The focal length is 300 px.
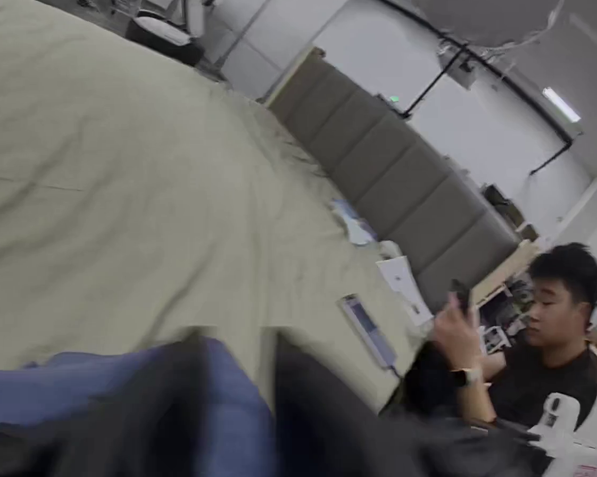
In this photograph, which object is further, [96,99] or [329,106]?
[329,106]

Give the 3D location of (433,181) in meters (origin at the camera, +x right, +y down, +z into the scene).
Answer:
(0.439, -0.171, 0.912)

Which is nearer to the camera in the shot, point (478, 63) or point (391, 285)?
point (391, 285)

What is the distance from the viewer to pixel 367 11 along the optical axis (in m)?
6.57

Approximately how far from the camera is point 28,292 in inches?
6.49

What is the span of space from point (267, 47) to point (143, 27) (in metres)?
1.38

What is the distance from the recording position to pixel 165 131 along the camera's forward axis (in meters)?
0.49

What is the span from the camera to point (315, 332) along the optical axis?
42.2 cm

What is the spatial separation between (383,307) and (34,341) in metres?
0.64

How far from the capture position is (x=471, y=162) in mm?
6176

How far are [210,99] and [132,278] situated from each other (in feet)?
2.45

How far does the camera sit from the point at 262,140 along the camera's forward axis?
0.87m

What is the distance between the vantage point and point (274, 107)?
1.27 metres

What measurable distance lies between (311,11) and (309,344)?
3.12 m

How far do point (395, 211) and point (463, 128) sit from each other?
22.164ft

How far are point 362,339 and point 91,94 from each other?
0.63 metres

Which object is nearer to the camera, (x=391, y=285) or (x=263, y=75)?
(x=391, y=285)

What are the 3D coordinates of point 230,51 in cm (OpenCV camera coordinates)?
(-74.0, -222.3, 305.5)

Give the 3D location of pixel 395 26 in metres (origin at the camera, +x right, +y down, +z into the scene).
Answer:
(2.708, -5.173, 6.206)

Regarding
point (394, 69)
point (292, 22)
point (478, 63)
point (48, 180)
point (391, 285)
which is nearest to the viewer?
point (48, 180)

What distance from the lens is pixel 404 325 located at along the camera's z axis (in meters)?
0.68

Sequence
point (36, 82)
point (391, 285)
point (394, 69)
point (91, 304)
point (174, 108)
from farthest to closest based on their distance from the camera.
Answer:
point (394, 69) > point (391, 285) > point (174, 108) > point (36, 82) > point (91, 304)

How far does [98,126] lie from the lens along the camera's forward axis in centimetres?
34.9
